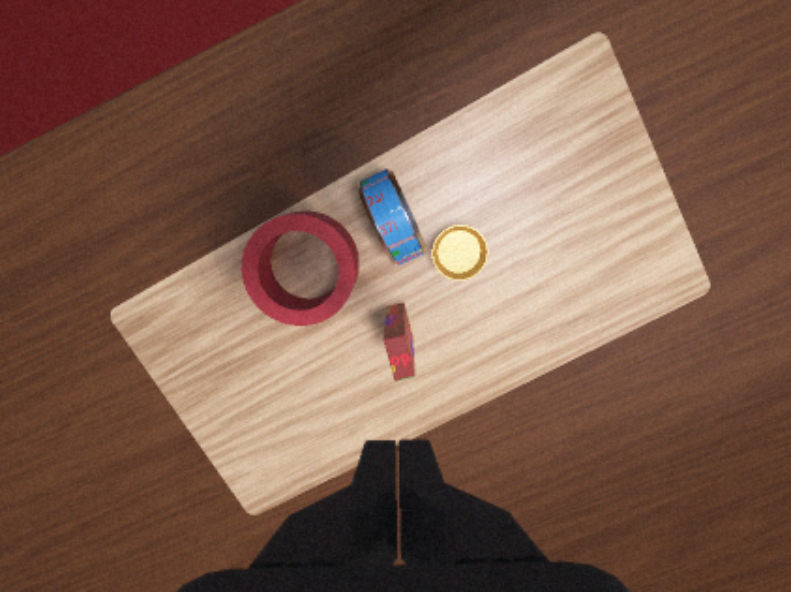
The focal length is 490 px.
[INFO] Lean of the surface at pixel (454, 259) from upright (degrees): 89
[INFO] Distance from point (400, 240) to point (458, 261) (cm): 10.3
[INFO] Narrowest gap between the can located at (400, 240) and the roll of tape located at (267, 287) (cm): 3.1
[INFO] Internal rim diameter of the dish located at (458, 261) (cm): 5.4
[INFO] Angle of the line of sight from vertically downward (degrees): 14
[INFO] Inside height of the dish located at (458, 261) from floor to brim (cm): 0.9
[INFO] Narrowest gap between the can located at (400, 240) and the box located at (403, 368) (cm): 4.7
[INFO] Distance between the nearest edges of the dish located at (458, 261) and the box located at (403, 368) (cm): 4.9
